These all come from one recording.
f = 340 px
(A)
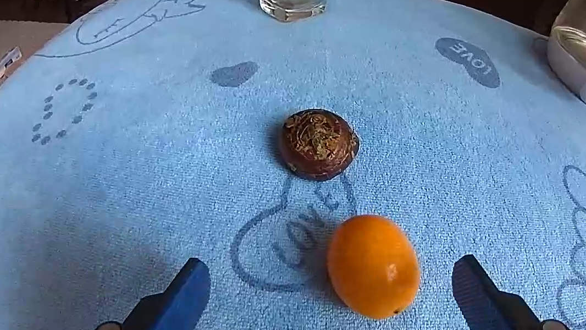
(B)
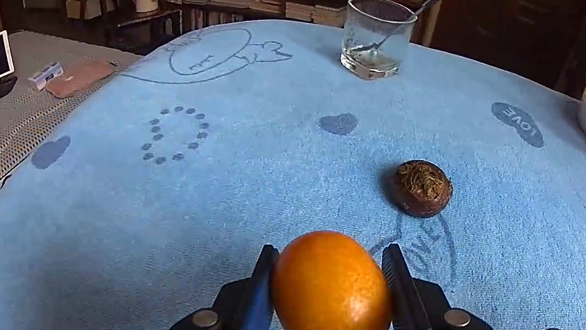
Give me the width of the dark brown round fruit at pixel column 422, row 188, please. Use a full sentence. The span of the dark brown round fruit at pixel column 422, row 188 from edge to edge is 1.6 inches.
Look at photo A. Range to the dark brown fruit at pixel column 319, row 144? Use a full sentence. The z-distance from the camera to the dark brown fruit at pixel column 319, row 144 is 6.6 inches.
